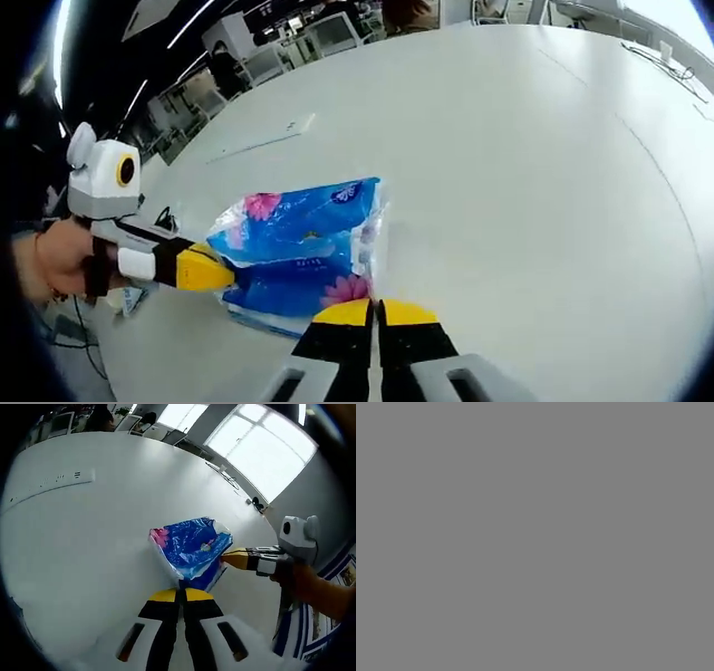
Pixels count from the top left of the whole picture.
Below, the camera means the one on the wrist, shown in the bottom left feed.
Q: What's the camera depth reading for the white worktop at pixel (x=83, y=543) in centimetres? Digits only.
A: 11
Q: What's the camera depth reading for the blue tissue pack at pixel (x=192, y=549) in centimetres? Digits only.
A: 14
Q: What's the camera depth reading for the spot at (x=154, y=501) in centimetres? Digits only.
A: 22
